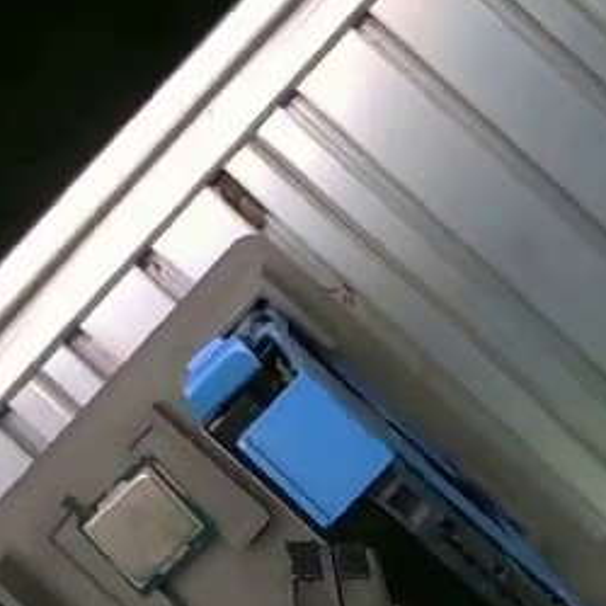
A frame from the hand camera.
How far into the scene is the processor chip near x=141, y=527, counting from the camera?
334 mm
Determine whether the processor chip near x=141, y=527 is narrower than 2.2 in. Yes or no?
yes
